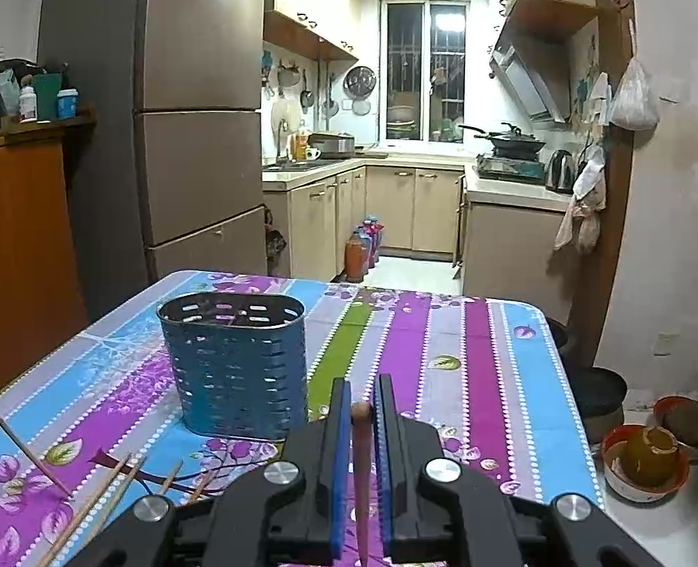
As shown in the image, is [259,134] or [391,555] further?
[259,134]

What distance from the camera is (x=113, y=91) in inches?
35.49

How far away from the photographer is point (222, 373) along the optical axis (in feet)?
1.285

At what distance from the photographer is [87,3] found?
33.36 inches

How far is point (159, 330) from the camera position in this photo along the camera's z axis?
650mm

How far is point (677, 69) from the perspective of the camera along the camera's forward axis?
100.4cm

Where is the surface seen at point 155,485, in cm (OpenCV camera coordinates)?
(-19.4, 19.9, 35.0)

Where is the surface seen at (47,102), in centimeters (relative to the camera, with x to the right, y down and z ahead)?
(-78.6, -47.2, 80.2)

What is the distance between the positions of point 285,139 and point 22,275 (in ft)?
7.845

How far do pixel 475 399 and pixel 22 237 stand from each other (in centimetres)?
107.3

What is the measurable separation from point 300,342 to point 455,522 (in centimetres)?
34.1

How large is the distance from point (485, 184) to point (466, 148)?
1760 millimetres

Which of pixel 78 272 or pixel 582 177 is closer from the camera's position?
pixel 78 272

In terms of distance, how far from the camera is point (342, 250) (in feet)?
9.272

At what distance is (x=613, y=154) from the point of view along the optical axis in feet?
4.075

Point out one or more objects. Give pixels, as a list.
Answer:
- reddish-brown chopstick (360, 481)

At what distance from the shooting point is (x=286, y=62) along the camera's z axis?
109.90 inches
